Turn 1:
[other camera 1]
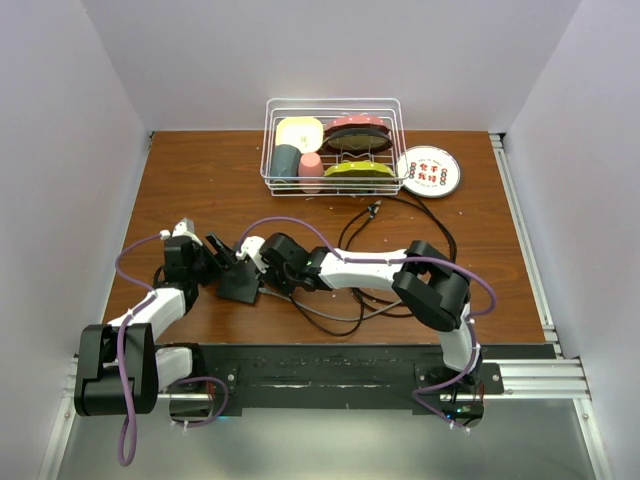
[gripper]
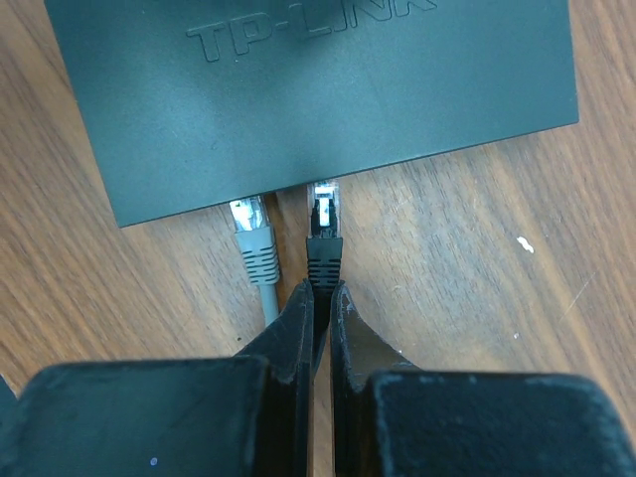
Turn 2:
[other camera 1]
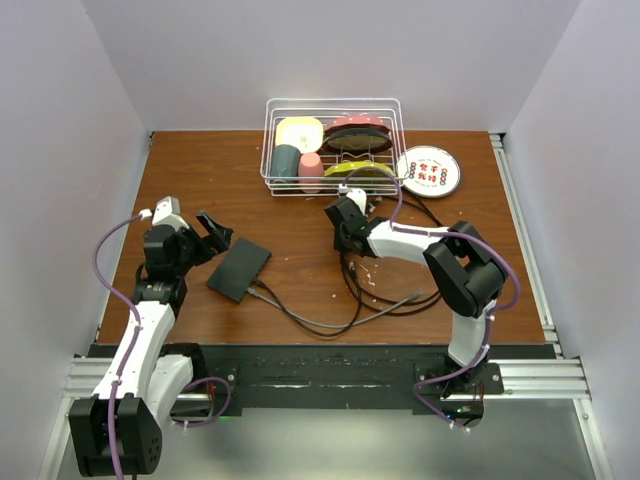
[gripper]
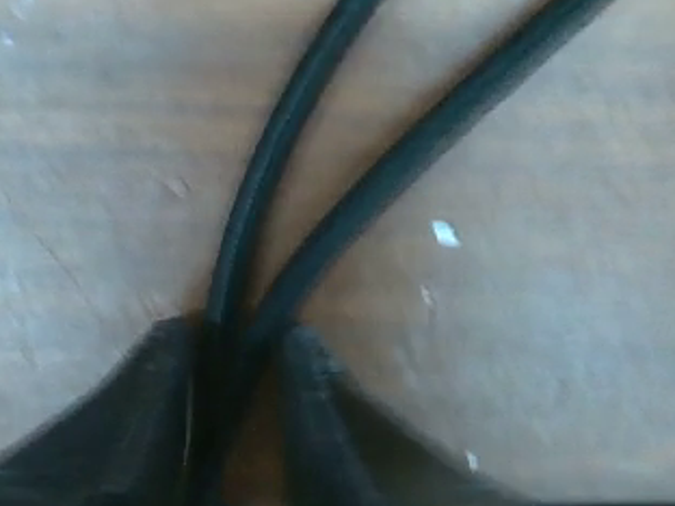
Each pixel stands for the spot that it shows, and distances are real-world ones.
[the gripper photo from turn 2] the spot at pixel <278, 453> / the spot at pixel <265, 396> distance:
1.1 cm
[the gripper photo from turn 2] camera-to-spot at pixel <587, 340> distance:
15.4 cm
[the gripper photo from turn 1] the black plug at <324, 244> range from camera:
13.8 cm
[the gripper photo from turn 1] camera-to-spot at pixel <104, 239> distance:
15.7 cm
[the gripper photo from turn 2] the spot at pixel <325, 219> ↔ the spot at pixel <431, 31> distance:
3.6 cm
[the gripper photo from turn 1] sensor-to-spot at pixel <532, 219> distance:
15.9 cm
